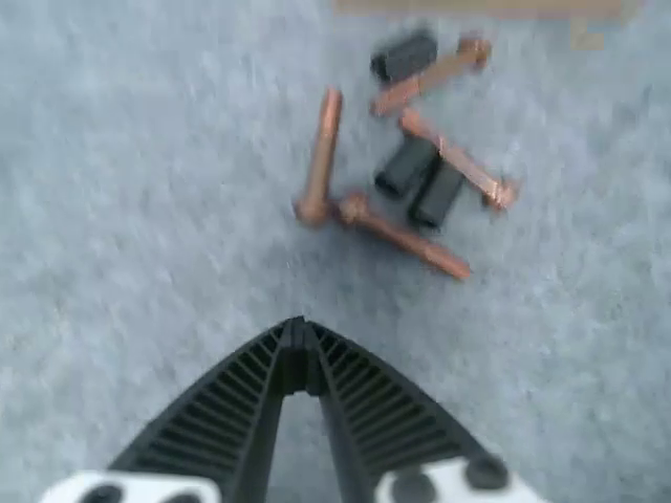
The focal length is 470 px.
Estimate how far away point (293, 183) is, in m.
0.239
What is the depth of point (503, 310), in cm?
24.6
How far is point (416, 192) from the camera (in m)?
0.249
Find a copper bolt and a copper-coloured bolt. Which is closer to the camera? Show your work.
Copper bolt: at (354, 212), depth ≈ 22.6 cm
Copper-coloured bolt: at (474, 51), depth ≈ 25.8 cm
Depths: 22.6 < 25.8
Answer: copper bolt
